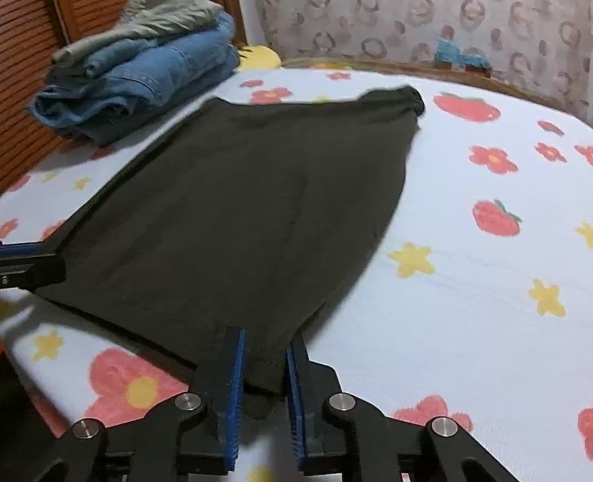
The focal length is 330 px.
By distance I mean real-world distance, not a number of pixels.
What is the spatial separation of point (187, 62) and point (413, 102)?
0.26 meters

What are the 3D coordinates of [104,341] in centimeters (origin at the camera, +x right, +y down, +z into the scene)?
(-10.1, 5.3, 15.4)

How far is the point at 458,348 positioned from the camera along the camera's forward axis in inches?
5.35

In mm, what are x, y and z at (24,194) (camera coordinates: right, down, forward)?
(-315, -58, 300)

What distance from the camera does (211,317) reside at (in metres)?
0.15

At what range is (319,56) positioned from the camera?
204.6cm

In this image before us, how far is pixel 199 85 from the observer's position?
16.22 inches

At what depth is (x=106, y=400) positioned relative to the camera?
129 millimetres

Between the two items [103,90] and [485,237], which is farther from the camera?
[103,90]

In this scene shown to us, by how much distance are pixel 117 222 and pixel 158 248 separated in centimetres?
5.2

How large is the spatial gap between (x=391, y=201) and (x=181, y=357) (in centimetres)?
15.0

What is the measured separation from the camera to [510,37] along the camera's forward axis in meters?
1.38

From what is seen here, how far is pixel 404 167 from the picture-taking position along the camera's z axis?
0.760 feet

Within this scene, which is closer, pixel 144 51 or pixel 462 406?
pixel 462 406

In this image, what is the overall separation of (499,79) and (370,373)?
2131mm

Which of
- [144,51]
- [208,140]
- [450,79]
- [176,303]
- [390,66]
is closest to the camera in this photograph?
[176,303]

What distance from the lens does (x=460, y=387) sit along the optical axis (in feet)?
0.40

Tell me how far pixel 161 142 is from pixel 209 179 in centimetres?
8.4

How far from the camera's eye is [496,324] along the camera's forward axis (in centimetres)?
14.1

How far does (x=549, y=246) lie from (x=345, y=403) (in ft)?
0.60

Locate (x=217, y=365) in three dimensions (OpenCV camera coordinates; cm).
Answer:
(-2.3, 3.6, 9.2)

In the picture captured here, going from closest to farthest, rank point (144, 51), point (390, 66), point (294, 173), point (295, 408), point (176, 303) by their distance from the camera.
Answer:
point (295, 408) → point (176, 303) → point (294, 173) → point (144, 51) → point (390, 66)

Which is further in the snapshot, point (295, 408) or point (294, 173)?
point (294, 173)
